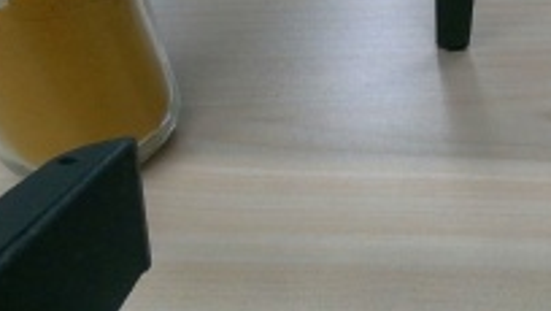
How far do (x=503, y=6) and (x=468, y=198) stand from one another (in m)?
0.114

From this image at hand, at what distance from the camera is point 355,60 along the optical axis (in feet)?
0.736

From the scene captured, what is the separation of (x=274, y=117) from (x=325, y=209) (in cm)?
4.8

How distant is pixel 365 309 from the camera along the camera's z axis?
0.471 ft

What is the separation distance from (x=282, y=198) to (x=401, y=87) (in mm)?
64

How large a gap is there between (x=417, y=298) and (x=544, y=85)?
0.099m

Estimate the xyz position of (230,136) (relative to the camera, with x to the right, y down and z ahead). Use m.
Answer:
(-0.014, -0.007, 0.202)

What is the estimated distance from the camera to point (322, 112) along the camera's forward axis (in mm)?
204

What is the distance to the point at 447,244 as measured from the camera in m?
0.153

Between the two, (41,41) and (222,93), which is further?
(222,93)

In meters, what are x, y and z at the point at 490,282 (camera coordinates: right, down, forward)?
(0.053, 0.032, 0.142)

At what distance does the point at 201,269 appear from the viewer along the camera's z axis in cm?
16.2

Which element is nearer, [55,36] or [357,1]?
[55,36]

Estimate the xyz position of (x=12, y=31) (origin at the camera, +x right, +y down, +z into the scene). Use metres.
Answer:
(-0.065, -0.032, 0.156)

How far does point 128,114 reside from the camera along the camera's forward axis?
18.1 cm

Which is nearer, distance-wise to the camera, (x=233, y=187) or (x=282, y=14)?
(x=233, y=187)

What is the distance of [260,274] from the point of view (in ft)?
0.515

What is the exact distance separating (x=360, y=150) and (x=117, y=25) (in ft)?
0.263

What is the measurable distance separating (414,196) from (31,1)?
0.113m

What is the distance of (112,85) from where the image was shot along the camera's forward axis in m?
0.173

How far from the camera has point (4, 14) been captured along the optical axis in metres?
0.153
